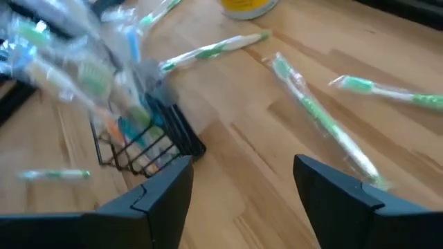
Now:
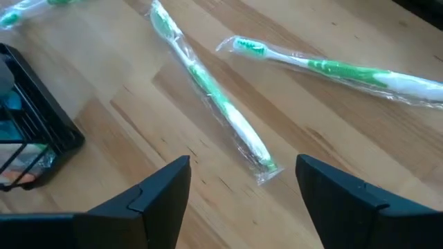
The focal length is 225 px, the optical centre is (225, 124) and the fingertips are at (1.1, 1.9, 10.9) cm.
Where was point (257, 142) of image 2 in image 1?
[364, 159]
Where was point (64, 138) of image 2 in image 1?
[195, 145]
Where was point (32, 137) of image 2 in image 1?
[176, 140]
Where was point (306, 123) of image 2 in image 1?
[415, 147]
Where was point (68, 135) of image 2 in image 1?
[197, 143]
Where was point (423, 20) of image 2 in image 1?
out of view
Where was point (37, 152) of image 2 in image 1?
[173, 154]
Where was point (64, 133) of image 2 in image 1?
[195, 141]
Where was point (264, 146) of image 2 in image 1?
[370, 163]
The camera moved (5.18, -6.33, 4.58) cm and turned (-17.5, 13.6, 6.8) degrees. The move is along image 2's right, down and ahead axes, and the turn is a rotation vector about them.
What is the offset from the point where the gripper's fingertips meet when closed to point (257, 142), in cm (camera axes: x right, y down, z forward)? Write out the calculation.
Match in image 1: (364, 159)
Lens distortion: small
Without the rotation = (364, 159) rotated by (17.5, -13.6, -6.8) degrees = (298, 77)
Parallax in y = 77 - 142 = -65 px
Pixels from centre = 77 - 124 = -47 px
Depth = (focal length * move down - pixels from centre * move ahead) / parallax = (225 * (-6.33) - (-47) * 4.58) / (-65) = (-1424.25 - (-215.26)) / (-65) = -1208.99 / (-65) = 18.6 cm
Right of the camera = (x - centre x) * depth / focal length = (257 - 225) * 18.6 / 225 = 2.6 cm
Down from the camera = (y - centre y) * depth / focal length = (142 - 124) * 18.6 / 225 = 1.5 cm
From the fingertips = (right, down, depth) - fingertips = (2.6, 1.5, 18.6) - (1.1, 1.9, 10.9) = (1.5, -0.4, 7.7) cm
Between the fingers? no
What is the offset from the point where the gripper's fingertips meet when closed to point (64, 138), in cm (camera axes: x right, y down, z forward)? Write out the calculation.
Match in image 1: (195, 145)
Lens distortion: small
Without the rotation = (195, 145) rotated by (17.5, -13.6, -6.8) degrees = (135, 82)
Parallax in x = 135 - 64 = 71 px
Pixels from centre = 135 - 225 = -90 px
Depth = (focal length * move right - pixels from centre * move ahead) / parallax = (225 * 5.18 - (-90) * 4.58) / 71 = (1165.5 - (-412.2)) / 71 = 1577.7 / 71 = 22.2 cm
Right of the camera: about -16.1 cm
Down from the camera: about 1.5 cm
From the fingertips = (right, down, depth) - fingertips = (-16.1, 1.5, 22.2) - (1.1, 1.9, 10.9) = (-17.2, -0.4, 11.3) cm
Between the fingers? no
